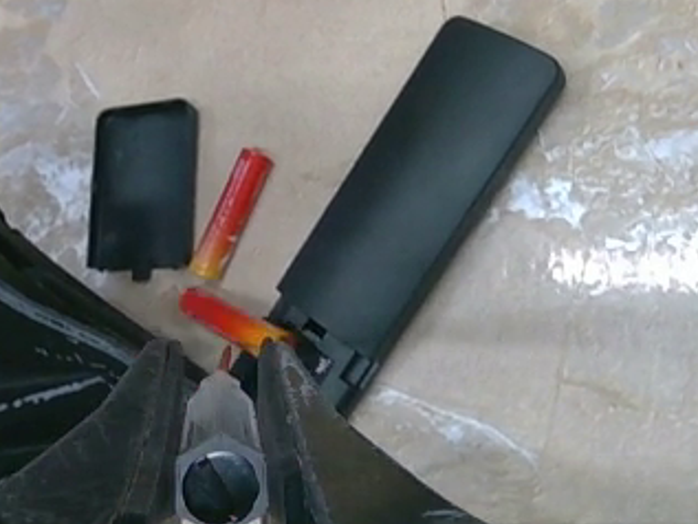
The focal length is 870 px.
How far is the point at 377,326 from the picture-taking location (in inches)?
9.52

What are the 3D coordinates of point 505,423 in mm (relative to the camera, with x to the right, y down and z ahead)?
(41, 43, 238)

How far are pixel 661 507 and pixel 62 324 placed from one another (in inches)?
6.12

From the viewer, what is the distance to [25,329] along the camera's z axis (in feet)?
0.690

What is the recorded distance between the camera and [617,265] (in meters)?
0.235

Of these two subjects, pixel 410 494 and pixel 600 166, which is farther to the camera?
pixel 600 166

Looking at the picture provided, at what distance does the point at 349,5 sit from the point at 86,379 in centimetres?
14.1

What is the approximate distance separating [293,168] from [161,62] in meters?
0.067

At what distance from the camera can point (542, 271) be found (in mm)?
241

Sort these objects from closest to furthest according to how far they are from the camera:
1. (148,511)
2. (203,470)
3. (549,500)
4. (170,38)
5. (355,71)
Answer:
(148,511) → (203,470) → (549,500) → (355,71) → (170,38)

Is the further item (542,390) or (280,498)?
(542,390)

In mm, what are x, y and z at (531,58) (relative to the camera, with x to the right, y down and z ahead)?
(47, -54, 237)

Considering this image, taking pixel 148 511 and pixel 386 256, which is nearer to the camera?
pixel 148 511

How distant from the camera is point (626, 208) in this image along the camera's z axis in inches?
9.30

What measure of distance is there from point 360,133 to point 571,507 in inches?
4.72

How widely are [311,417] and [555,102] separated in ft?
0.529

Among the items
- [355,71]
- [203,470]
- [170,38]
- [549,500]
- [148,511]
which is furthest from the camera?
[170,38]

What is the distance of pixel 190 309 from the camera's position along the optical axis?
26.5 cm

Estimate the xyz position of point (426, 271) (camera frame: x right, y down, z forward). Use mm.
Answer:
(20, 3, 239)

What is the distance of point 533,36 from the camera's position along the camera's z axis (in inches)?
9.91

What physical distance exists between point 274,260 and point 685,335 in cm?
11.6

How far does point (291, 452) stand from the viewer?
0.098m

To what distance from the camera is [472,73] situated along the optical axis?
0.796ft
